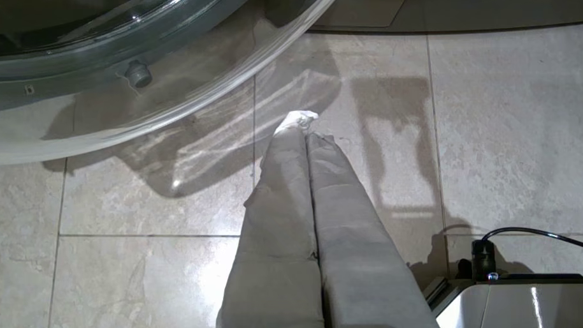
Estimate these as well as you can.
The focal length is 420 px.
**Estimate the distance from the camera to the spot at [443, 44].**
80.9cm

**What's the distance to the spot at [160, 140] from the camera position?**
72.5cm

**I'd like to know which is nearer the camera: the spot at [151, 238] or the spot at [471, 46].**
the spot at [151, 238]

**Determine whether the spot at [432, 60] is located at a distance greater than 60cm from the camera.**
yep

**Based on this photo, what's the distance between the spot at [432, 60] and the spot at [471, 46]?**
8.6cm

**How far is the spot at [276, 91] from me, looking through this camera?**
76.1cm

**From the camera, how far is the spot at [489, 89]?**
79.5cm

